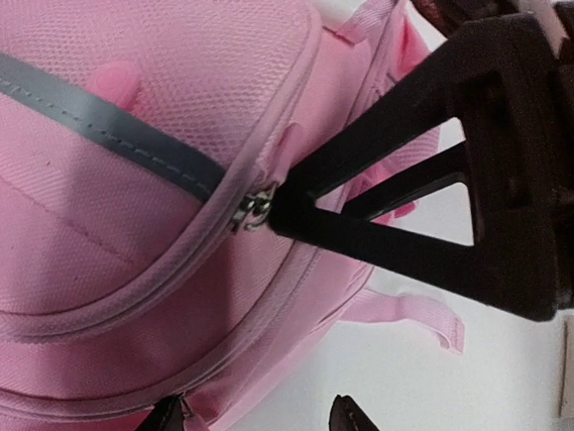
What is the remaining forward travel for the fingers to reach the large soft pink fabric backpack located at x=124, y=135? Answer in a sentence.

Only counting the approach direction, the large soft pink fabric backpack is forward of the fingertip plane by 1.2 cm.

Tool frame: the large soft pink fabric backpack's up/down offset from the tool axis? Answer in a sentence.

Seen from the wrist camera, the large soft pink fabric backpack sits off the gripper axis vertically, at 7.7 cm up.

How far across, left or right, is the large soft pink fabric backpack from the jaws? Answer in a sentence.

The left/right gap between the gripper fingers and the large soft pink fabric backpack measures 3.1 cm to the left.

